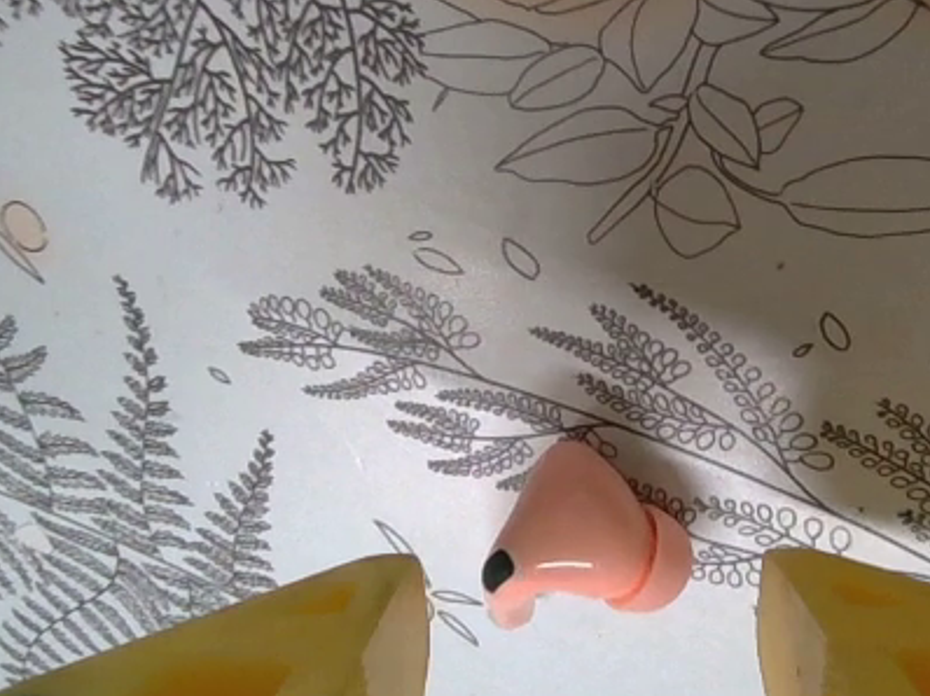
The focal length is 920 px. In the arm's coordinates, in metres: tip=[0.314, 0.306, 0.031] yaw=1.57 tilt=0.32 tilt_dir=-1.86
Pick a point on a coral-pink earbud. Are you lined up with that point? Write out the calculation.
Coral-pink earbud: at (578, 536)
Where the gripper would land: (613, 546)
Gap right in the image ~ -0.004 m
Gap up in the image ~ 0.001 m
Image right, in the arm's axes = (cos(yaw), sin(yaw)) = (cos(1.57), sin(1.57)) = (0.001, 1.000)
Image up, in the arm's axes = (-sin(yaw), cos(yaw)) = (-1.000, 0.001)
Move = gap right * image right + gap up * image up = -0.004 * (0.001, 1.000) + 0.001 * (-1.000, 0.001) = (-0.001, -0.004) m
New position = tip + move = (0.314, 0.306) + (-0.001, -0.004) = (0.313, 0.302) m
Distance to move = sqrt((-0.001)**2 + (-0.004)**2) = 0.004 m
Lined up (within 0.02 m)? 0.004 < 0.02, so yes
